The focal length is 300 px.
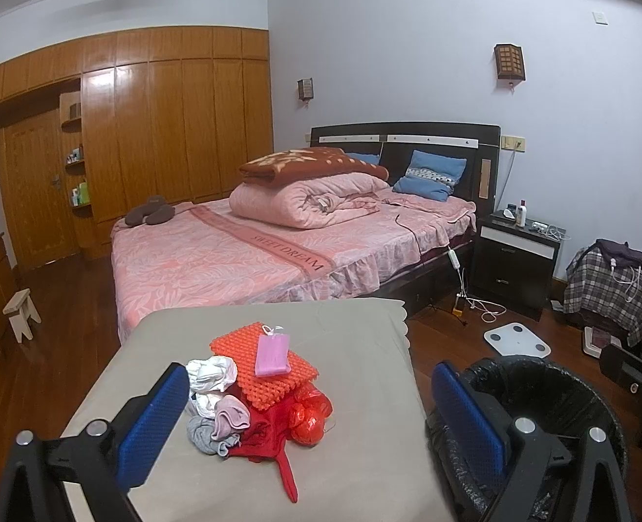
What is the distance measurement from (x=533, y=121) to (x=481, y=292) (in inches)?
43.76

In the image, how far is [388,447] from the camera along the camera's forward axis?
1.035 feet

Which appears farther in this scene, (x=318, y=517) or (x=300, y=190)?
(x=300, y=190)

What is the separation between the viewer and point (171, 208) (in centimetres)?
181.7

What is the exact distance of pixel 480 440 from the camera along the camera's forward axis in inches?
2.66

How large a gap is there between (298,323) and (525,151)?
175.1 centimetres

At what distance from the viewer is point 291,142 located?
10.726ft

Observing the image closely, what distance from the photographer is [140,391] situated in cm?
39.2

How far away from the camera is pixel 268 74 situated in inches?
125.93

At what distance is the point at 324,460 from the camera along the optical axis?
30.4cm

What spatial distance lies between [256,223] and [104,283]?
1577 millimetres

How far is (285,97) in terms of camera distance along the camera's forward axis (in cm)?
314.0

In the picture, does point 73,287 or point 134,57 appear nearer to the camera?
point 73,287

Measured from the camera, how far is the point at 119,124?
2.328 m

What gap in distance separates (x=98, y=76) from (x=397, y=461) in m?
3.598

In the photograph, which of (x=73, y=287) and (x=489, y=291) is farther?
(x=73, y=287)

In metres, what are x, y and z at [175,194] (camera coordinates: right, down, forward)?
(-1.590, -0.754, 2.971)

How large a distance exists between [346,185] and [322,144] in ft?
5.109

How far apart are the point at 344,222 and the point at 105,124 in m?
2.719

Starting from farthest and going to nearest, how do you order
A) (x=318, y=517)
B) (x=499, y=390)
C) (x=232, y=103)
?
(x=232, y=103) → (x=499, y=390) → (x=318, y=517)

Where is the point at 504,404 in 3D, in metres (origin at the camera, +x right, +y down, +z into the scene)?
(0.322, 0.242, 0.403)

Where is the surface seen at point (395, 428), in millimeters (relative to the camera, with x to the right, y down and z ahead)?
(101, 220, 343)

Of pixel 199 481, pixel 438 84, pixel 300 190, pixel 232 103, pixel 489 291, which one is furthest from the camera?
pixel 232 103
